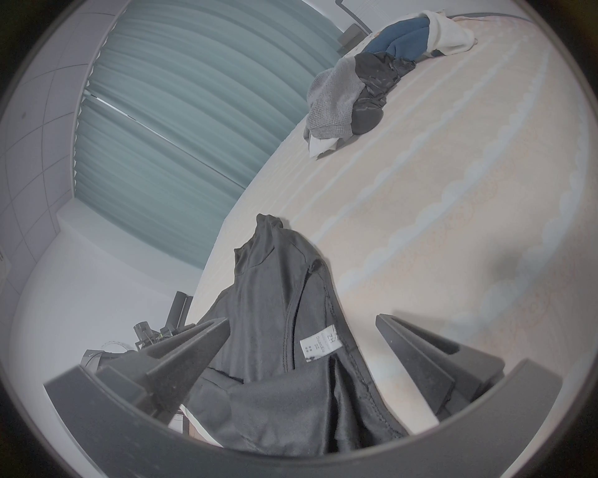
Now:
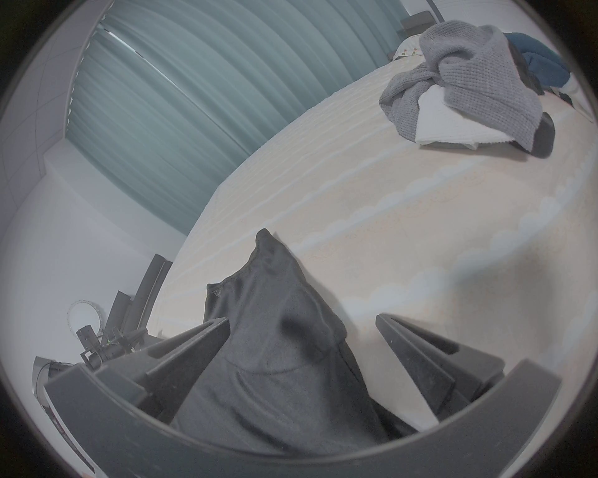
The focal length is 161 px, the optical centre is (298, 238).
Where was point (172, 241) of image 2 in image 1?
[191, 278]
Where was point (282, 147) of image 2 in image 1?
[265, 177]
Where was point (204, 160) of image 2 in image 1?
[208, 201]
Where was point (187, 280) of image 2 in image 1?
[214, 281]
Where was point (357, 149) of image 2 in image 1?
[296, 170]
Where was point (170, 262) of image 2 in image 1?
[191, 296]
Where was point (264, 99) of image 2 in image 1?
[246, 141]
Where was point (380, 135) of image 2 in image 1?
[306, 158]
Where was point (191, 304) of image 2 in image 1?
[219, 286]
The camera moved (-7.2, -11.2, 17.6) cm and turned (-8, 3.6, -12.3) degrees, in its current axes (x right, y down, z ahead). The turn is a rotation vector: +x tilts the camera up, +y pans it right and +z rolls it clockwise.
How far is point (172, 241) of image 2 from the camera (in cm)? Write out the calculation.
Same point in image 1: (191, 278)
Lens distortion: too large to triangulate
Depth: about 188.9 cm
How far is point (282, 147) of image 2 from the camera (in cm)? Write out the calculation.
Same point in image 1: (265, 177)
Lens distortion: too large to triangulate
Depth: about 51.8 cm
